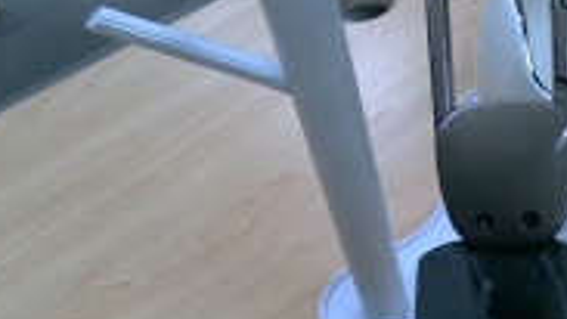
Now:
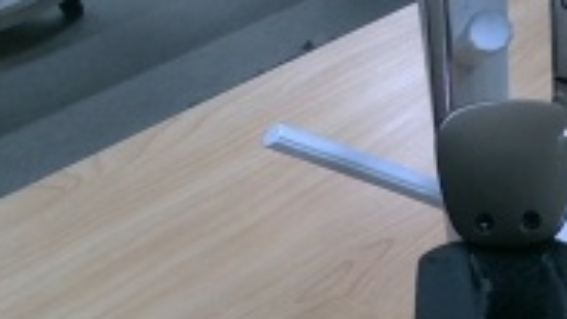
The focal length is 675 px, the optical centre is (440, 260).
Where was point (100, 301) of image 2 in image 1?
out of view
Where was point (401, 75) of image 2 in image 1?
hidden
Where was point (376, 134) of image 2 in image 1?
hidden
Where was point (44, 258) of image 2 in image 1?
out of view
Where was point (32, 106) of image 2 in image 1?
out of view
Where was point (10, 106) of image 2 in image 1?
out of view
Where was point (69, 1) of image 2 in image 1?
out of view
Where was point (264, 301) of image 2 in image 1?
[165, 244]
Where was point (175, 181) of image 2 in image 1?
[70, 138]
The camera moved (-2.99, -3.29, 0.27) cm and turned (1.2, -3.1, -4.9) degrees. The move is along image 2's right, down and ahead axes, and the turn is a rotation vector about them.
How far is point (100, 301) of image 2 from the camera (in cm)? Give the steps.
Same point in image 1: out of view, so can't triangulate
Depth ~ 35.3 cm
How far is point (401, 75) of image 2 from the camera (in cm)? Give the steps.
Same point in image 1: hidden, so can't triangulate
Depth ~ 46.2 cm
